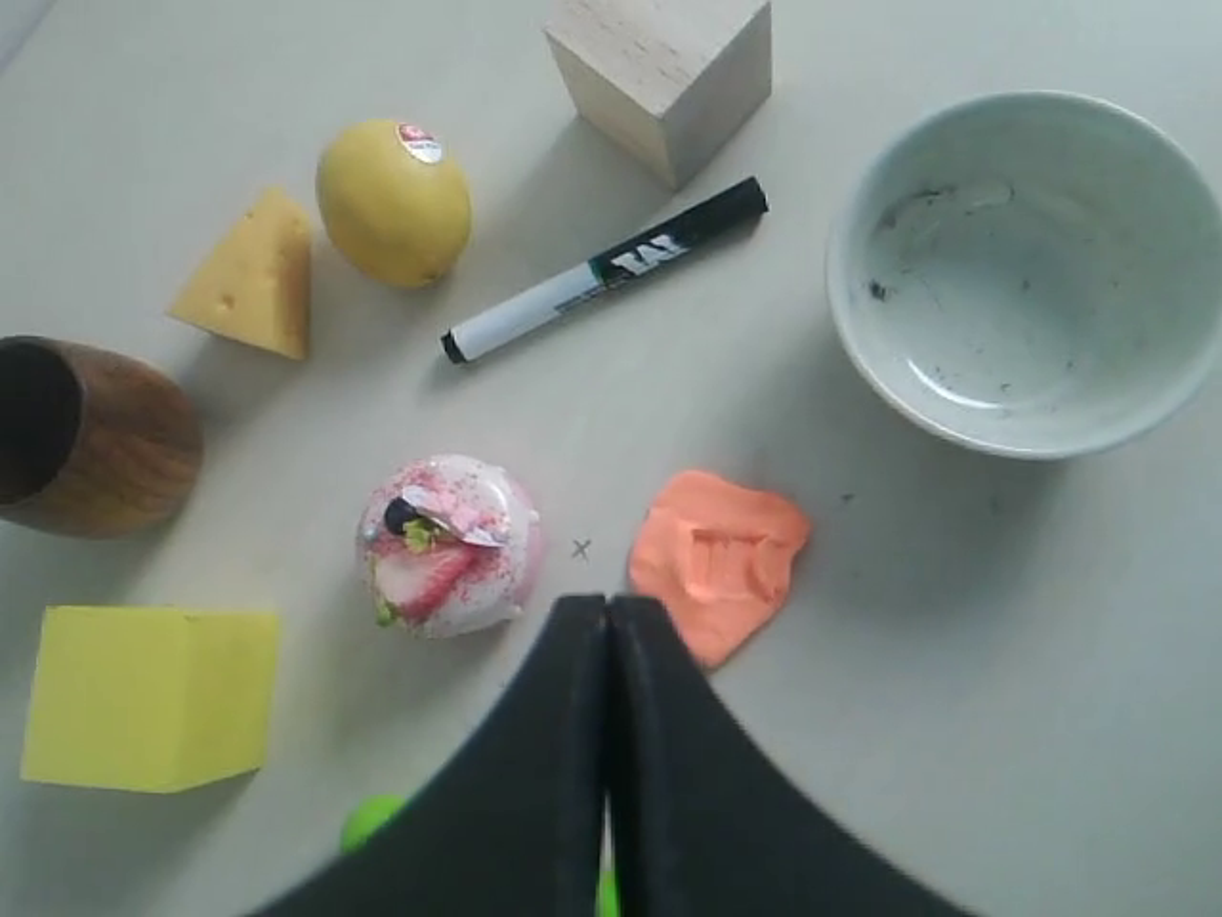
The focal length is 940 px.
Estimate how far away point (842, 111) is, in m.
0.394
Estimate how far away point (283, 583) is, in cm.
39.9
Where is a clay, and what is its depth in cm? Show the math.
Location: (718, 562)
Edge pixels: (659, 495), (776, 613)
Span in pixels = sqrt((776 - 659)**2 + (613 - 495)**2) = 166 px
Physical span ~ 6.4 cm
Distance = focal length * physical span / span in pixels = 940 * 6.4 / 166 = 36.2 cm
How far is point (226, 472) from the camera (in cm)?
41.5
